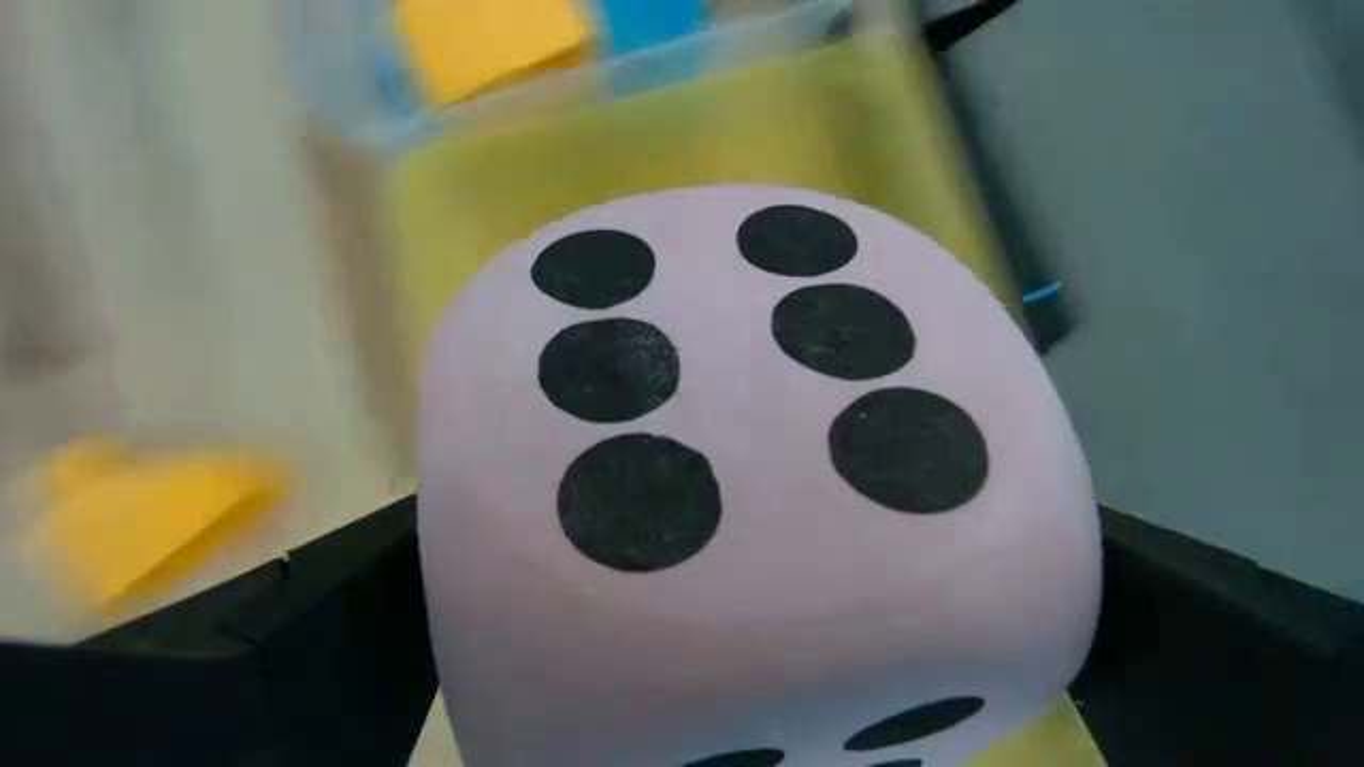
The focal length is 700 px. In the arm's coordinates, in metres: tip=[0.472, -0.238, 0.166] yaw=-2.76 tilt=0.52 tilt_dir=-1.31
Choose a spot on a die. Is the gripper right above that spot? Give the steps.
Die: at (759, 523)
Where the gripper would land: (748, 504)
Offset right in the picture ≈ -0.005 m
Offset up in the picture ≈ -0.001 m
Picture right, in the arm's axes = (cos(yaw), sin(yaw)) = (cos(-2.76), sin(-2.76)) = (-0.928, -0.372)
Picture up, in the arm's axes = (-sin(yaw), cos(yaw)) = (0.372, -0.928)
Move = offset right × picture right + offset up × picture up = -0.005 × (-0.928, -0.372) + (-0.001) × (0.372, -0.928) = (0.004, 0.003) m
Goal = tip + move = (0.472, -0.238) + (0.004, 0.003) = (0.476, -0.235) m
Distance to move = √(0.004² + 0.003²) = 0.005 m
Lined up (within 0.02 m)? 0.005 < 0.02, so yes
